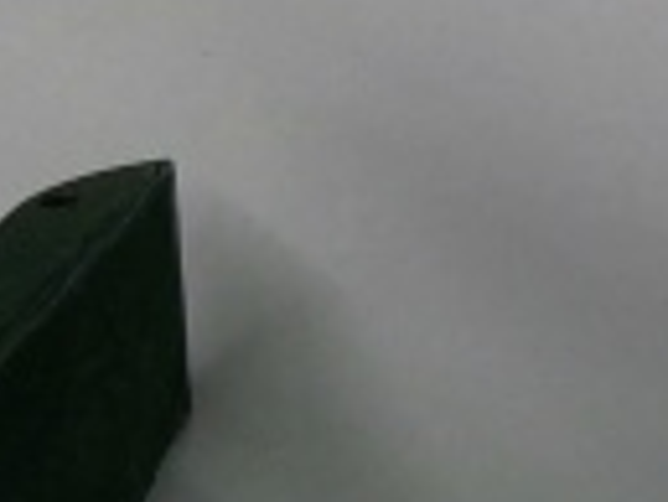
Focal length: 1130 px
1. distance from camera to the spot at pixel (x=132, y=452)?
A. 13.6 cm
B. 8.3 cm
B
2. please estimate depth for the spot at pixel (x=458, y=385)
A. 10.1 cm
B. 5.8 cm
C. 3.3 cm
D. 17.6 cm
A
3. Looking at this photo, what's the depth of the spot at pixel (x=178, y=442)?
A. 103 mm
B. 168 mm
A
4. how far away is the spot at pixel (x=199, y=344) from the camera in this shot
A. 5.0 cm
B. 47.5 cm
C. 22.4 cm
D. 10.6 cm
D
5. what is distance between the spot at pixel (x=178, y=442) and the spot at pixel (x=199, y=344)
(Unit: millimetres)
9 mm
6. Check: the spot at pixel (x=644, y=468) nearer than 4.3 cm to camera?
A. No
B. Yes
A
